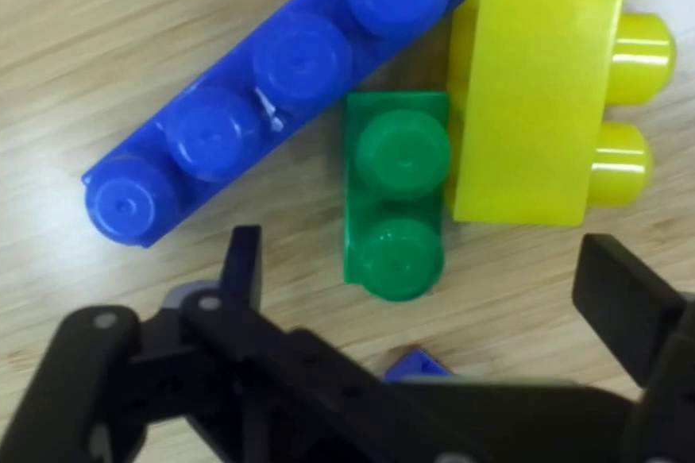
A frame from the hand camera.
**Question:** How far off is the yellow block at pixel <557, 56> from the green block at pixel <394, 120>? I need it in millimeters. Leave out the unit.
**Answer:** 47

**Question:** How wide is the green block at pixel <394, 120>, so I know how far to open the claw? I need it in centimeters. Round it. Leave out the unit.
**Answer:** 3

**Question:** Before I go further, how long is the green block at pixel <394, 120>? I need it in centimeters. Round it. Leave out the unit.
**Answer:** 6

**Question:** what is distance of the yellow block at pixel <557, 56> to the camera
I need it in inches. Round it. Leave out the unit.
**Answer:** 6

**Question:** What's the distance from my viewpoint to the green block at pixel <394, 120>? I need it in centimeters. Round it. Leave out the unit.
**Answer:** 16

